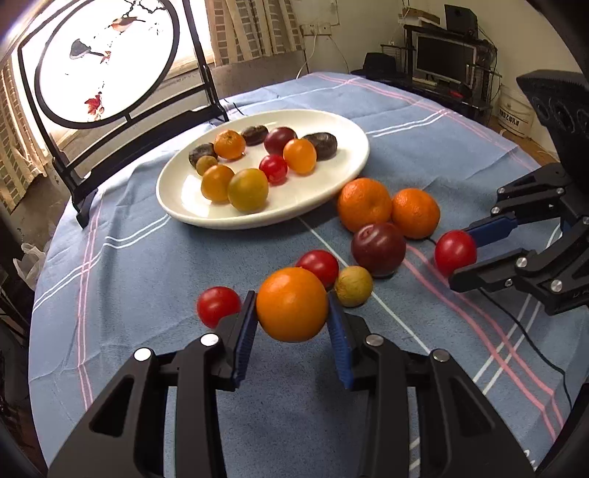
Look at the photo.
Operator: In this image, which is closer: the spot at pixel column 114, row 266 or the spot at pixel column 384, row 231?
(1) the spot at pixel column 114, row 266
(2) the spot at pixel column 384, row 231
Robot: (2)
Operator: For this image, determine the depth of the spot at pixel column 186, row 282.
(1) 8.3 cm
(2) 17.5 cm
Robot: (2)
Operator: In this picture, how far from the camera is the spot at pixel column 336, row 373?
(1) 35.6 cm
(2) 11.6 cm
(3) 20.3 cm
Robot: (2)
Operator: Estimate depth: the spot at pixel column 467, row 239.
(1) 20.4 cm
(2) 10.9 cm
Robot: (2)
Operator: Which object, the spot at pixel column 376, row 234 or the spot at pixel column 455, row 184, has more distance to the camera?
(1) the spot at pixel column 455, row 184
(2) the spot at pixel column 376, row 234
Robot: (1)
